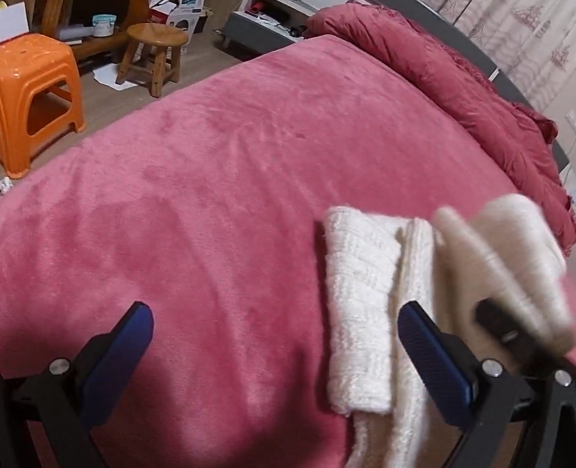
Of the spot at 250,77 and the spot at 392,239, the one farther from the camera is the spot at 250,77.
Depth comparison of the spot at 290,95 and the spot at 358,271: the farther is the spot at 290,95.
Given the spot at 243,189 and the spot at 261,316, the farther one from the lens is the spot at 243,189.
